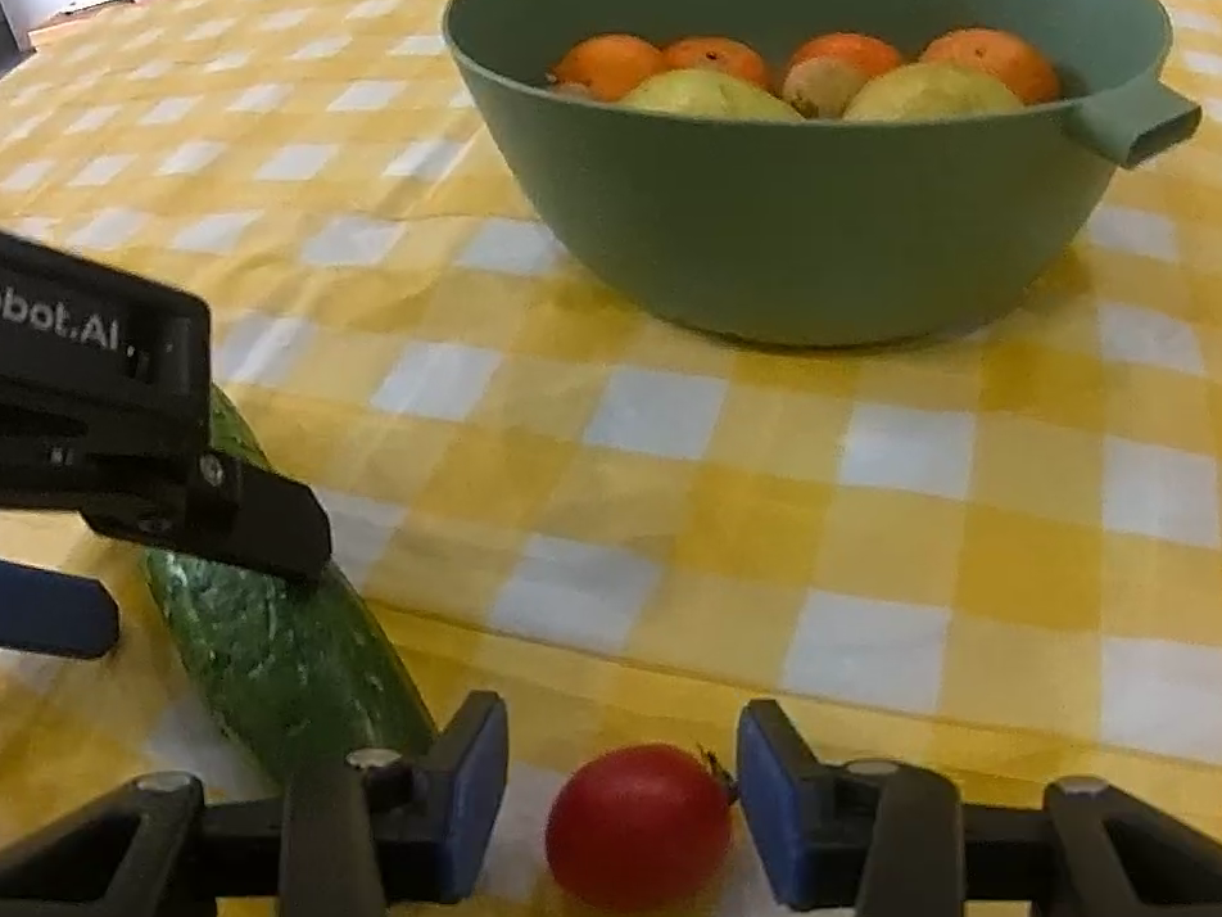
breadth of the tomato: 27 mm.
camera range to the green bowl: 194 mm.
